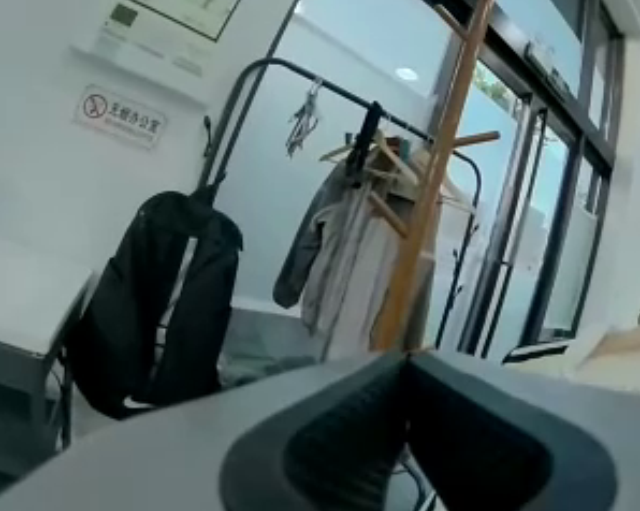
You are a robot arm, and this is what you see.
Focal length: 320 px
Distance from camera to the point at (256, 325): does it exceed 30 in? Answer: yes
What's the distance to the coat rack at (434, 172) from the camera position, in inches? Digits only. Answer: 19.0
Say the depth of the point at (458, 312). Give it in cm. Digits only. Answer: 192.3
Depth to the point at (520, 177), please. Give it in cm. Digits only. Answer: 182.3
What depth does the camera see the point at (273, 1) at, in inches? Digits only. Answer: 33.0
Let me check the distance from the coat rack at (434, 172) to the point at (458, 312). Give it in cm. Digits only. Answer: 166.8
